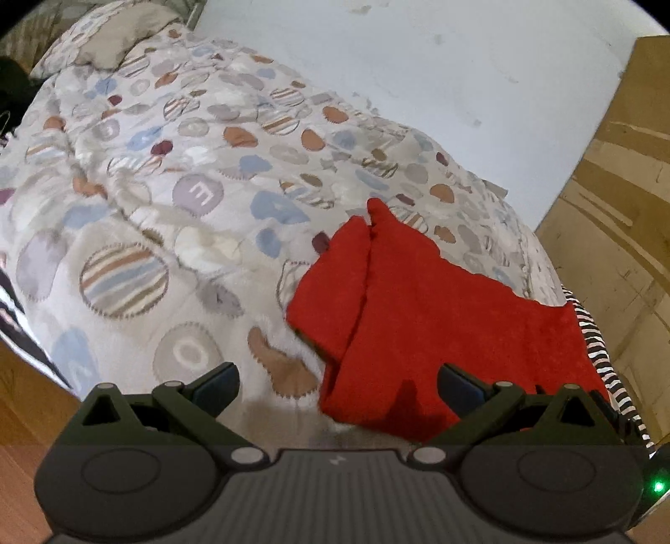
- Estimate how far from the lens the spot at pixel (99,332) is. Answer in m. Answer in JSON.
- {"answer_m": 0.166}
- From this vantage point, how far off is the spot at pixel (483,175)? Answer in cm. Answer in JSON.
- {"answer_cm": 141.5}
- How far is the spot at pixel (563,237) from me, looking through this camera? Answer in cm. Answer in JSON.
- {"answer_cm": 122.4}
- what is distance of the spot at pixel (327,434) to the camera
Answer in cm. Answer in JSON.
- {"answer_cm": 18.7}
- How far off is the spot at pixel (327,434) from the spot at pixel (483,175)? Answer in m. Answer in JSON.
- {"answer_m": 1.601}
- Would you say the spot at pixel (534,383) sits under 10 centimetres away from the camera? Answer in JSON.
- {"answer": false}
